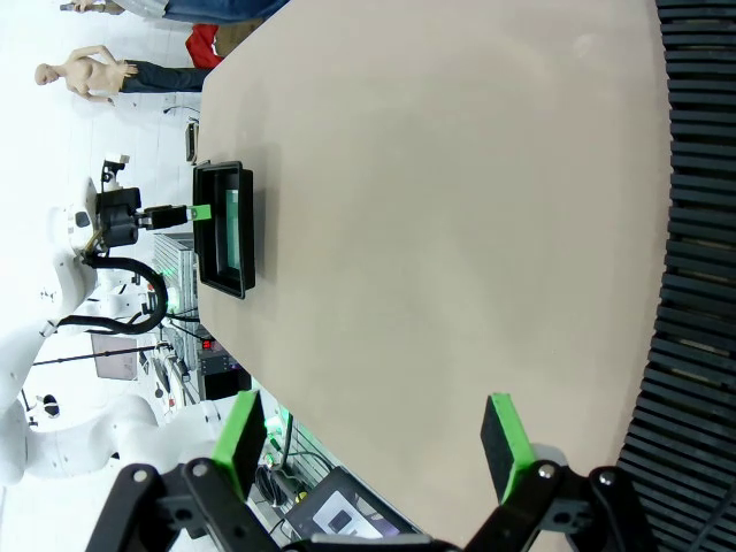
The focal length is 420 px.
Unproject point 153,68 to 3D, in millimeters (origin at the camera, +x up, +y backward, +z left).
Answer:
(1567, -2388, 1537)

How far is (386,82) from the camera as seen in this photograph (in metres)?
0.343

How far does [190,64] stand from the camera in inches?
116.46

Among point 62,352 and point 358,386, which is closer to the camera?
point 358,386

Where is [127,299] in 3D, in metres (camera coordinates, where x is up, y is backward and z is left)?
(-0.061, -1.680, 1.110)

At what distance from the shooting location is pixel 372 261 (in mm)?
384

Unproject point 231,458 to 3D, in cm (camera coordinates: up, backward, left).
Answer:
(-4.5, -9.6, 3.5)

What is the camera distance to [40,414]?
184.7 centimetres

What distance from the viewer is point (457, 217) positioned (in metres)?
0.297

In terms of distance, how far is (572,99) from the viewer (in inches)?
8.29

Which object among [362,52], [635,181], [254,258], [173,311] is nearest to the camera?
[635,181]

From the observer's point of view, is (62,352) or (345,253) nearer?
(345,253)

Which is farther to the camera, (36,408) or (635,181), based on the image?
(36,408)

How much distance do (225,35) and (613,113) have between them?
3.052 metres

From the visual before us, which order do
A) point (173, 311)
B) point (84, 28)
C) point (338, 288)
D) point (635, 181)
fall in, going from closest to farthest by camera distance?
point (635, 181), point (338, 288), point (173, 311), point (84, 28)

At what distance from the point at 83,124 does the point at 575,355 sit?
3.585 m

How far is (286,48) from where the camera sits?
0.496 m

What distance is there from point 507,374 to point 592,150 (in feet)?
0.519

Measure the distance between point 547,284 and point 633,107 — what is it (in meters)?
0.121

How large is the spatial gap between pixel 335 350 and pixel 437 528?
0.716 ft

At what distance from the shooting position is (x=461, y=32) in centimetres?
26.9

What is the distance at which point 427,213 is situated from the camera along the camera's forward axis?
0.322 m

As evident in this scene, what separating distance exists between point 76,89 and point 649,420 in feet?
11.294
